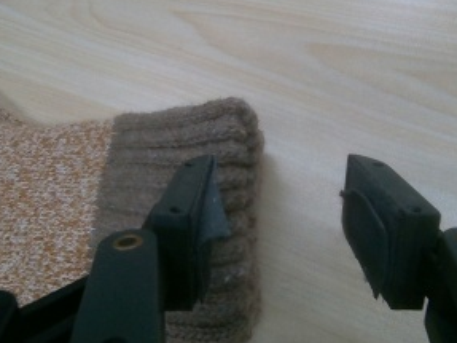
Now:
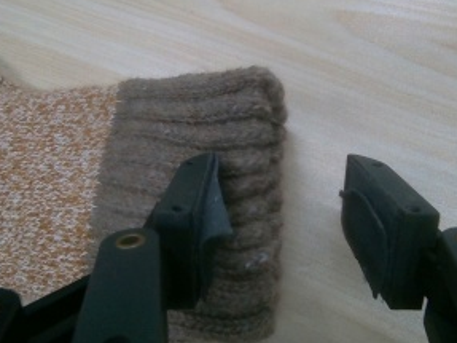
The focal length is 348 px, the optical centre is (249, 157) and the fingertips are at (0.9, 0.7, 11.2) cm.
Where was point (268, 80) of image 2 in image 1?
[243, 108]
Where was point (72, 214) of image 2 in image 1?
[73, 237]
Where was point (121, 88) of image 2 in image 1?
[116, 122]
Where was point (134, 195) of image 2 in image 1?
[129, 217]
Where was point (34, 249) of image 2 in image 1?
[39, 270]
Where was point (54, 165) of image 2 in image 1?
[57, 192]
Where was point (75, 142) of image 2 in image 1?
[75, 171]
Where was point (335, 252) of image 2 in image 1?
[312, 269]
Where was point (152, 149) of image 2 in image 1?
[142, 174]
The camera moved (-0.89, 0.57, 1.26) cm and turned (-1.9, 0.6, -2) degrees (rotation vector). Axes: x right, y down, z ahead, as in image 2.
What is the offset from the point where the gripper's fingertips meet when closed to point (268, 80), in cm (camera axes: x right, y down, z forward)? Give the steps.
In image 1: (243, 108)
Lens distortion: small
Corrected for the turn = (243, 108) rotated by (1.9, -0.6, 2) degrees = (241, 96)
Disparity in x = 241 − 268 = -27 px
Pixels from centre = 241 − 249 = -8 px
Depth = (focal length × move right − pixels from centre × move ahead) ÷ disparity = (348 × (-0.89) − (-8) × 1.26) ÷ (-27) = (-309.72 − (-10.08)) ÷ (-27) = -299.64 ÷ (-27) = 11.1 cm
Right of the camera = (x − centre x) × depth ÷ focal length = (268 − 249) × 11.1 ÷ 348 = 0.6 cm
Down from the camera = (y − centre y) × depth ÷ focal length = (80 − 157) × 11.1 ÷ 348 = -2.5 cm
Offset = (right, down, depth) − fingertips = (0.6, -2.5, 11.1) − (0.9, 0.7, 11.2) = (-0.3, -3.2, -0.1) cm
Would the fingertips close on that exact spot? no
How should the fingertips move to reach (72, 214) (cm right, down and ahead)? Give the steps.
In image 1: (73, 237)
Lens distortion: small
Corrected for the turn = (73, 237) rotated by (1.9, -0.6, 2) degrees = (67, 219)
Disparity in x = 67 − 72 = -5 px, too small to triangulate
Depth ≈ 12.5 cm
Right of the camera = (x − centre x) × depth ÷ focal length = (72 − 249) × 12.5 ÷ 348 = -6.4 cm
Down from the camera = (y − centre y) × depth ÷ focal length = (214 − 157) × 12.5 ÷ 348 = 2.0 cm
Offset = (right, down, depth) − fingertips = (-6.4, 2.0, 12.5) − (0.9, 0.7, 11.2) = (-7.3, 1.3, 1.3) cm
Would the fingertips close on that exact spot? no
